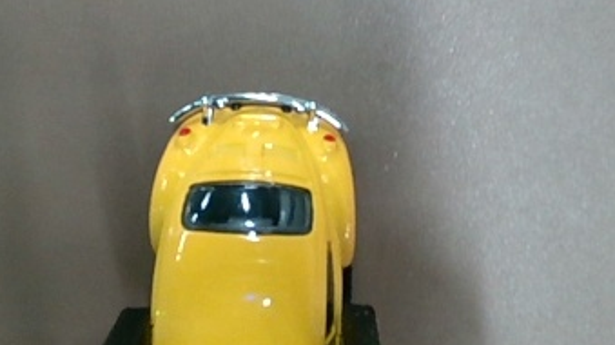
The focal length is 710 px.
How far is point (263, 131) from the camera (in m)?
0.139
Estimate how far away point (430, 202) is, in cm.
16.7
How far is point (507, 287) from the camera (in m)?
0.165
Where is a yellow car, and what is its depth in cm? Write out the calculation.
Location: (253, 202)
Edge pixels: (152, 297), (341, 306)
Apparent size = √((341 − 152)² + (306 − 297)²) = 189 px
Actual size ≈ 3.7 cm
Depth = focal length × actual size ÷ apparent size = 710 × 3.7 ÷ 189 = 13.9 cm
